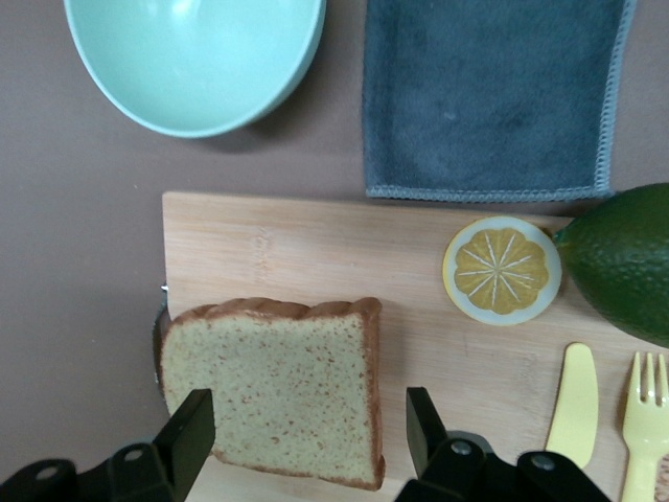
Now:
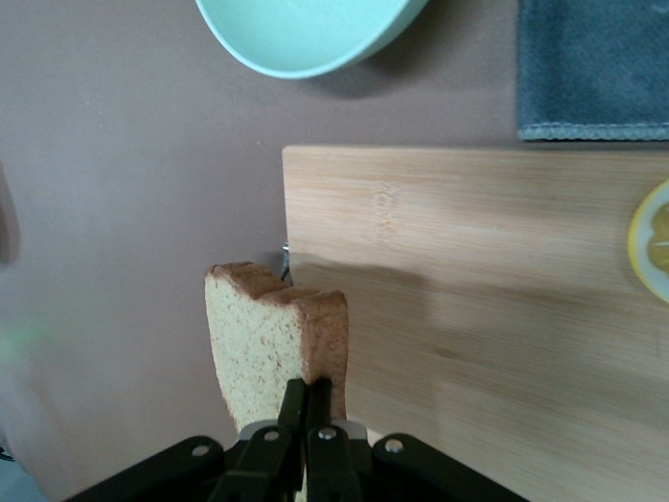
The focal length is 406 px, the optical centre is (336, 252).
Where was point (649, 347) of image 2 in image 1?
[461, 350]
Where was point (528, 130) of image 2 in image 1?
[373, 190]
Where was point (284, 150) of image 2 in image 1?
[165, 195]
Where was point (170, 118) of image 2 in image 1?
[31, 156]
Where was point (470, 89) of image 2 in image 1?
[330, 155]
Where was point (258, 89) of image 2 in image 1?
[137, 137]
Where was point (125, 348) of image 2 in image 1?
out of view
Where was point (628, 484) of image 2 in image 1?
hidden
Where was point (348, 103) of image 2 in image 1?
[227, 157]
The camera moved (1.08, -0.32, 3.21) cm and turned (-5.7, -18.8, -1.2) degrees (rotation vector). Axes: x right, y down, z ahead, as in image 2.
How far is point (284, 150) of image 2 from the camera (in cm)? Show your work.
In image 1: (165, 195)
Lens distortion: small
Without the rotation = (165, 195) rotated by (5.7, 18.8, 1.2) degrees = (307, 157)
Shift in x = 307 − 284 = 23 px
Pixels from centre = 307 − 336 = -29 px
Depth = (focal length × move right − pixels from centre × move ahead) / shift = (406 × 1.08 − (-29) × 3.21) / 23 = (438.48 − (-93.09)) / 23 = 531.57 / 23 = 23.1 cm
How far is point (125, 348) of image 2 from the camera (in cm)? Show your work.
In image 1: out of view, so can't triangulate
Estimated depth ≈ 46.1 cm
